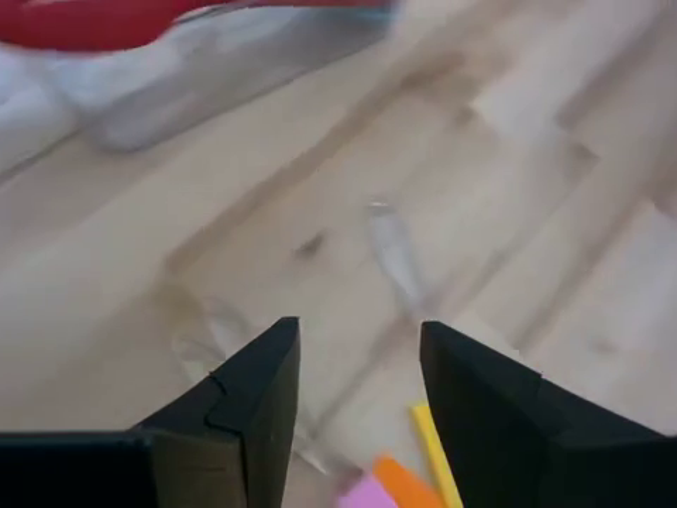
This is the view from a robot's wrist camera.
> Let me know the depth of the spot at pixel [303, 143]. [mm] Just the number.
320
> Distance of the spot at pixel [473, 383] from camera < 30 mm? True or false?
False
> From the spot at pixel [368, 421], how far is the spot at pixel [303, 143]? [mm] Just the number.
188
